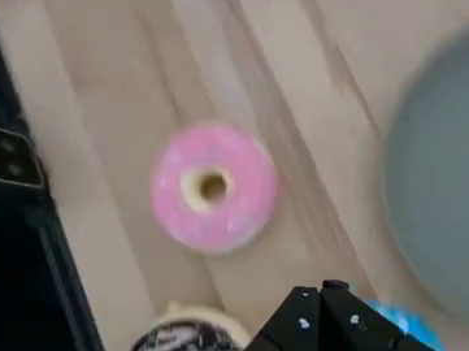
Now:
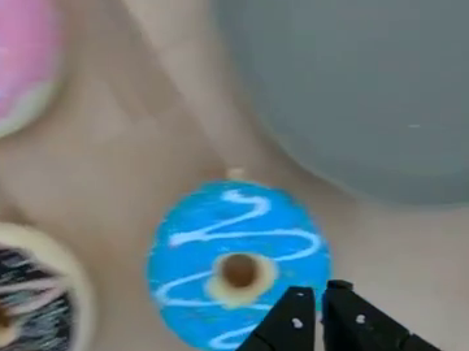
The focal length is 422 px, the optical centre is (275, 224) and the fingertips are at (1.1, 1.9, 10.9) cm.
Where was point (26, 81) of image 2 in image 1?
[253, 218]
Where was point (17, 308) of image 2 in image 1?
out of view
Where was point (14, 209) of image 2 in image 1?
[218, 301]
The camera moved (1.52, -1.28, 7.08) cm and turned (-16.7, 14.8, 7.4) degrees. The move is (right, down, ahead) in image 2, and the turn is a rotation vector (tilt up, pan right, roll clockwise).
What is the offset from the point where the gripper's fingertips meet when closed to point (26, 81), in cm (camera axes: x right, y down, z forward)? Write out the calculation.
Match in image 1: (253, 218)
Lens distortion: small
Corrected for the turn = (253, 218) rotated by (16.7, -14.8, -7.4) degrees = (126, 98)
Shift in x = 126 - 26 = 100 px
Pixels from centre = 126 - 275 = -149 px
Depth = (focal length × move right - pixels from centre × move ahead) / shift = (422 × 1.52 - (-149) × 7.08) / 100 = (641.44 - (-1054.92)) / 100 = 1696.36 / 100 = 17.0 cm
Right of the camera = (x - centre x) × depth / focal length = (26 - 275) × 17.0 / 422 = -10.0 cm
Down from the camera = (y - centre y) × depth / focal length = (81 - 224) × 17.0 / 422 = -5.8 cm
Offset = (right, down, depth) - fingertips = (-10.0, -5.8, 17.0) - (1.1, 1.9, 10.9) = (-11.1, -7.7, 6.1) cm
Is that point where the fingertips would close? no
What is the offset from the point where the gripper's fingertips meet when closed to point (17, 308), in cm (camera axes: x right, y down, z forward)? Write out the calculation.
Match in image 1: out of view, so can't triangulate
Depth by eye ≈ 18.1 cm
Right of the camera ≈ -11.2 cm
Down from the camera ≈ 3.7 cm
Offset = (right, down, depth) - fingertips = (-11.2, 3.7, 18.1) - (1.1, 1.9, 10.9) = (-12.3, 1.8, 7.2) cm
Is that point where the fingertips would close? no
